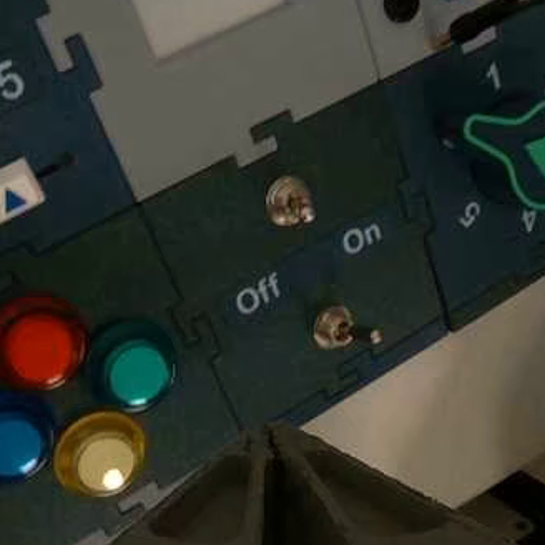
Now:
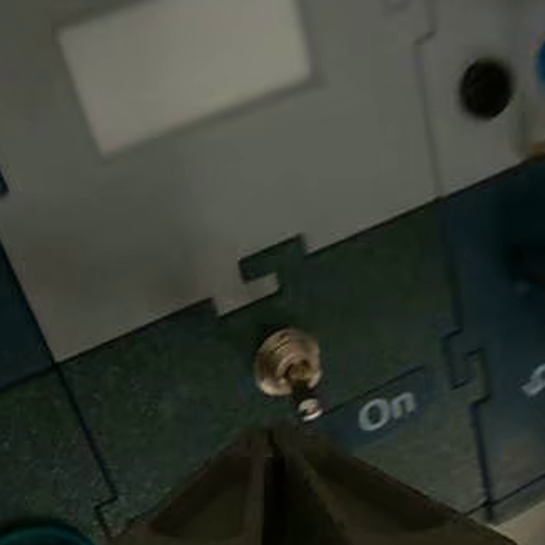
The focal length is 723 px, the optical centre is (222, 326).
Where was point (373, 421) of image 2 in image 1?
[353, 246]
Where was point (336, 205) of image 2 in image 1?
[310, 87]
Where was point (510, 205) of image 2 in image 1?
[430, 84]
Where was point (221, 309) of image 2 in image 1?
[241, 163]
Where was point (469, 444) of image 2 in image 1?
[425, 265]
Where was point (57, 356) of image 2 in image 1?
[138, 196]
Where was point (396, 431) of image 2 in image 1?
[371, 253]
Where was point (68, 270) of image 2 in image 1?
[142, 136]
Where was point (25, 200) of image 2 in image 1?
[113, 90]
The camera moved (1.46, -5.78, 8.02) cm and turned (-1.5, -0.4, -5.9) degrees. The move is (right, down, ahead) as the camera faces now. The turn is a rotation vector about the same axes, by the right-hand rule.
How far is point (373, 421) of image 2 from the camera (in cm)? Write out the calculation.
Same point in image 1: (353, 246)
Lens distortion: small
Corrected for the turn = (353, 246) rotated by (1.5, 0.4, 5.9) degrees = (367, 241)
Shift in y = 241 - 421 = -180 px
Pixels from centre = 241 - 326 = -85 px
Depth = (focal length * move down - pixels from centre * move ahead) / shift = (723 * (-5.78) - (-85) * 8.02) / (-180) = (-4178.94 - (-681.7)) / (-180) = -3497.24 / (-180) = 19.4 cm
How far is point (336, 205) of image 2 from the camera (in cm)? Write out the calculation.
Same point in image 1: (310, 87)
Lens distortion: small
Corrected for the turn = (310, 87) rotated by (1.5, 0.4, 5.9) degrees = (341, 76)
Shift in y = 76 - 205 = -129 px
Pixels from centre = 76 - 326 = -250 px
Depth = (focal length * move down - pixels from centre * move ahead) / shift = (723 * (-5.78) - (-250) * 8.02) / (-129) = (-4178.94 - (-2005)) / (-129) = -2173.94 / (-129) = 16.9 cm
